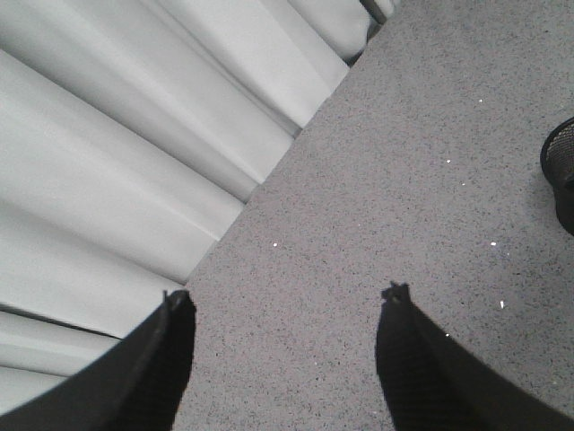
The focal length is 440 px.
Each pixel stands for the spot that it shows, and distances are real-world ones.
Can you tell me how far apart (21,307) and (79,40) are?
31.3 centimetres

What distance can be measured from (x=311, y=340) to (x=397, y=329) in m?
0.450

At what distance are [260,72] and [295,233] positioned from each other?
0.233 metres

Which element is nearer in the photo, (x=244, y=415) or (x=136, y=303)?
(x=244, y=415)

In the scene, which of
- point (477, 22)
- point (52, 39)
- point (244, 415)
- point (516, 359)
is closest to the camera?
point (516, 359)

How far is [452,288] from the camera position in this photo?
0.468 metres

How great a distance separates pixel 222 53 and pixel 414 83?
27.1 cm

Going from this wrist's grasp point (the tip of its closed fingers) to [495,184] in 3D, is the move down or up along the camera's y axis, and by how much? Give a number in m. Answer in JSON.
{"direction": "up", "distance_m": 0.048}

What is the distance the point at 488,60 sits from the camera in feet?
1.910

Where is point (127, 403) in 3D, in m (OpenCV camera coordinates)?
(-0.025, 0.032, 0.069)

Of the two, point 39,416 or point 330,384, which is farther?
point 330,384

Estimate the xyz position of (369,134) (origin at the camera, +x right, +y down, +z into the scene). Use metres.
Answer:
(0.116, -0.090, 0.630)

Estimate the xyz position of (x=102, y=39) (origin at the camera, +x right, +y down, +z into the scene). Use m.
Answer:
(-0.195, -0.166, 0.471)

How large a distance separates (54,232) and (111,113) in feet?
0.526

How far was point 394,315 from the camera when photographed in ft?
0.327

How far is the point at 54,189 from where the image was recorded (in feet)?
1.707

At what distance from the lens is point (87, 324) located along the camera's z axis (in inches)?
23.21

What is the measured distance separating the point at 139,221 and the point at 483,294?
1.413ft

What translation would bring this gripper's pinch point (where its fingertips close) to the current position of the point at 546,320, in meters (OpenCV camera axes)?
(0.238, 0.079, 0.294)

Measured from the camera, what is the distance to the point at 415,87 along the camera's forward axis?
625 millimetres

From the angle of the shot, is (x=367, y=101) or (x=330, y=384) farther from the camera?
(x=367, y=101)

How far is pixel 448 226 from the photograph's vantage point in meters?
0.502

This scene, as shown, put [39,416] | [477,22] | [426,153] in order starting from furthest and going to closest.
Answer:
[477,22] > [426,153] > [39,416]

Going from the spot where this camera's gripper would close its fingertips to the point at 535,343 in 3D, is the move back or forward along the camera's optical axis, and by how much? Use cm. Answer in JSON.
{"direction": "forward", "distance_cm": 29.0}

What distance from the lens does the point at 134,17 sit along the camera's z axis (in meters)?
0.494

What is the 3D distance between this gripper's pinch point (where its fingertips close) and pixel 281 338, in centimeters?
45.5

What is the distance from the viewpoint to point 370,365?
47.6cm
